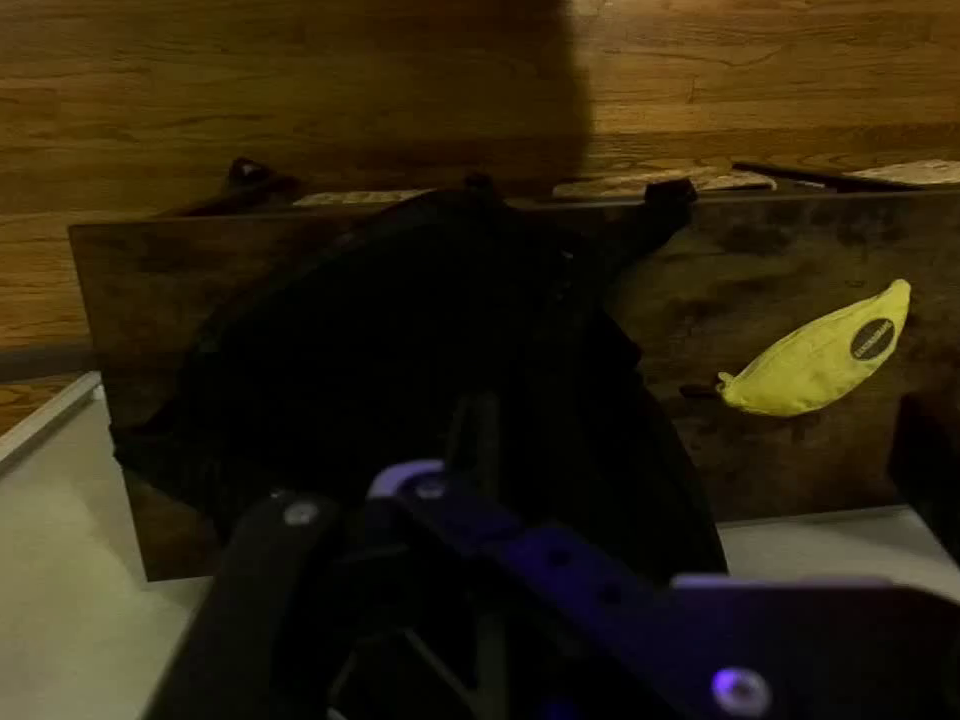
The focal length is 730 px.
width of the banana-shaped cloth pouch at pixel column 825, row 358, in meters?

0.076 m

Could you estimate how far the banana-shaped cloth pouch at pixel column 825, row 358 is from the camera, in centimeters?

71.1 cm

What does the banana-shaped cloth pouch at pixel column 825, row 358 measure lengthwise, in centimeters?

18.6 cm

